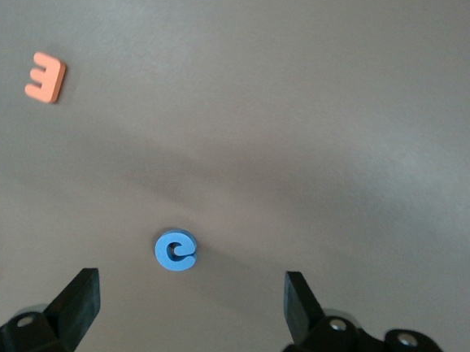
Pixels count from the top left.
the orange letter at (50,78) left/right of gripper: left
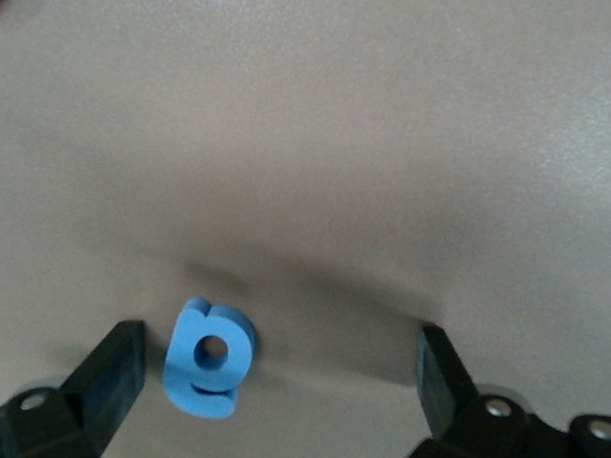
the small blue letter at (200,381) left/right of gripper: left
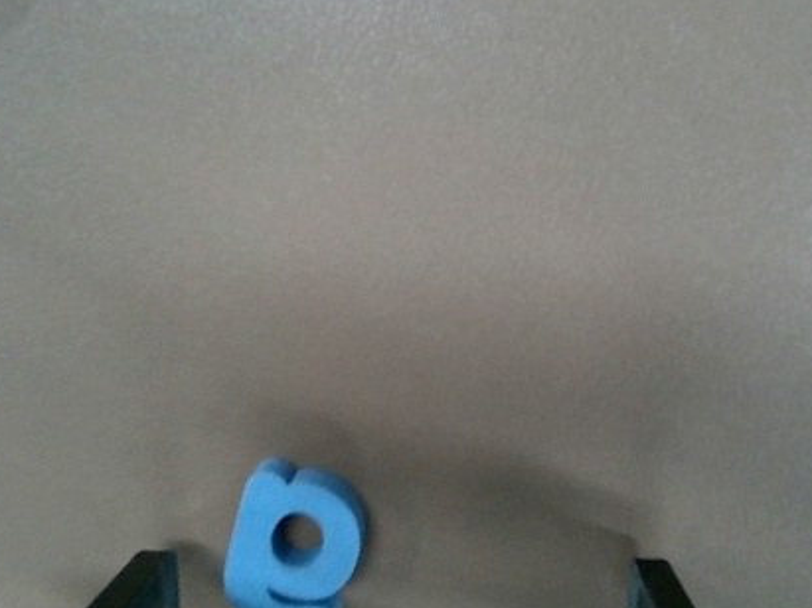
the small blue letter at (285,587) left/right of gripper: left
